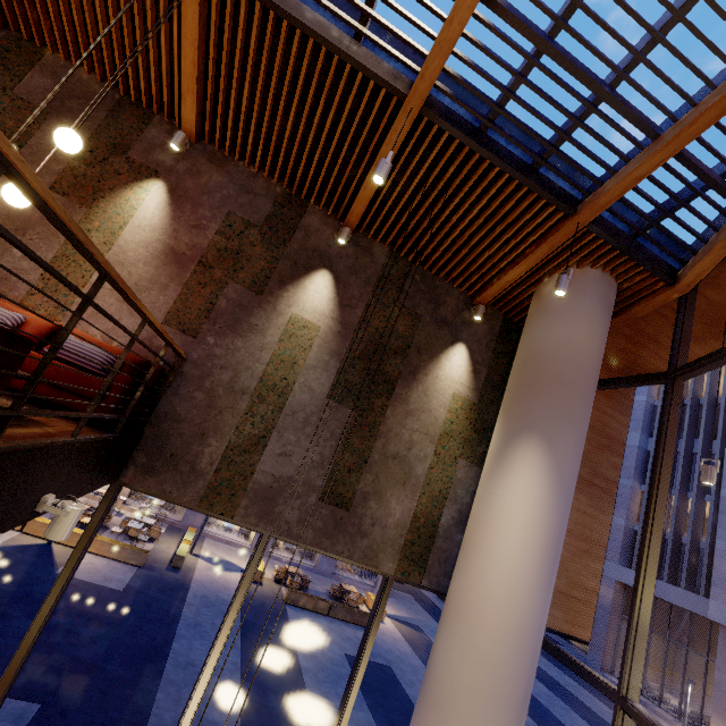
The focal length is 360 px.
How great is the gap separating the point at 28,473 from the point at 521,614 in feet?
16.3

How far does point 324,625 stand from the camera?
14984mm

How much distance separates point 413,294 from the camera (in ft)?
20.6

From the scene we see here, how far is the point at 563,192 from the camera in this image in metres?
4.90

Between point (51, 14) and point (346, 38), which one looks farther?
point (51, 14)

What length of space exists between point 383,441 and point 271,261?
330 cm

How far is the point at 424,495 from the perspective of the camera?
5.78m

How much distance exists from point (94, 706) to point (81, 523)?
10051mm

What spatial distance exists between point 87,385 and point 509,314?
21.1ft

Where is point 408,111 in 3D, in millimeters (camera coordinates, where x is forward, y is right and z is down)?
(4387, 555, -3036)

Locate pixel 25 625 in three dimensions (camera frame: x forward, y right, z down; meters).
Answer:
(8.66, -8.05, 6.27)

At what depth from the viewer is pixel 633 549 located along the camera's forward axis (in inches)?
1050

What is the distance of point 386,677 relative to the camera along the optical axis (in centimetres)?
1292

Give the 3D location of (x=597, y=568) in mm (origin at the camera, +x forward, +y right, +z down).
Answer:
(6613, 4268, 3751)

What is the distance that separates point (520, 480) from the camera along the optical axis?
4.75 m

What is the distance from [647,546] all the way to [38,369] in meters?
6.19

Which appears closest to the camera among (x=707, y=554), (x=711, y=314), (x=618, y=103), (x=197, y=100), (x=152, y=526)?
(x=618, y=103)

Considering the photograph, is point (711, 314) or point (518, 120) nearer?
point (518, 120)

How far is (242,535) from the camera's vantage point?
2144 cm

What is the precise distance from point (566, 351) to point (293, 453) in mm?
4191

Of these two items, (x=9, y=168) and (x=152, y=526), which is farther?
(x=152, y=526)

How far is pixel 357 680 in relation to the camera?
5055 millimetres

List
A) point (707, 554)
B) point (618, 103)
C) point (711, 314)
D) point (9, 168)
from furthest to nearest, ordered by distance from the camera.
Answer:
point (707, 554)
point (711, 314)
point (618, 103)
point (9, 168)
